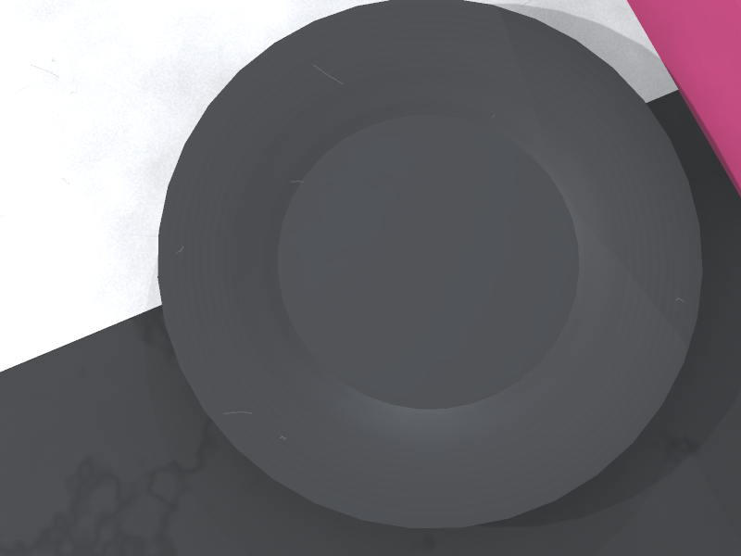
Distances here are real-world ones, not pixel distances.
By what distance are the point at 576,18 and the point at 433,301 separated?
117mm

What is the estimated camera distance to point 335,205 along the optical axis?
0.453 metres

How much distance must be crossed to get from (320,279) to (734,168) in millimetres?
147

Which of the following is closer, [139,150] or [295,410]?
[295,410]

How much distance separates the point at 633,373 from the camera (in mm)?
433

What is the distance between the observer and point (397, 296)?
44.7cm

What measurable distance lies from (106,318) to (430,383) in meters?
0.112

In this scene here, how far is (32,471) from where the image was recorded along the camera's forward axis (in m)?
0.438

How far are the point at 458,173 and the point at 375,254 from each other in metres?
0.041

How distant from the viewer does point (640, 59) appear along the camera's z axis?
469mm

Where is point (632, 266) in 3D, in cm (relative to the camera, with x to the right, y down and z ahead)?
(8.8, -0.4, 44.3)

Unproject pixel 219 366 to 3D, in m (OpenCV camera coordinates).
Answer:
(-0.049, 0.029, 0.433)

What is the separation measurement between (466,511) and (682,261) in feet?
0.361

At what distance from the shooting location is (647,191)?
0.446 m

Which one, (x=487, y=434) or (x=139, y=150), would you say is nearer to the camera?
(x=487, y=434)

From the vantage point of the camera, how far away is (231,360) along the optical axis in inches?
17.08

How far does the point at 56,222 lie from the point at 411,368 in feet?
0.434

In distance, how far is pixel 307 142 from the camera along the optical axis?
0.455 m

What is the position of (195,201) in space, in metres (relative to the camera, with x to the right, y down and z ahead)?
(-0.059, -0.026, 0.444)

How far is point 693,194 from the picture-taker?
1.507ft
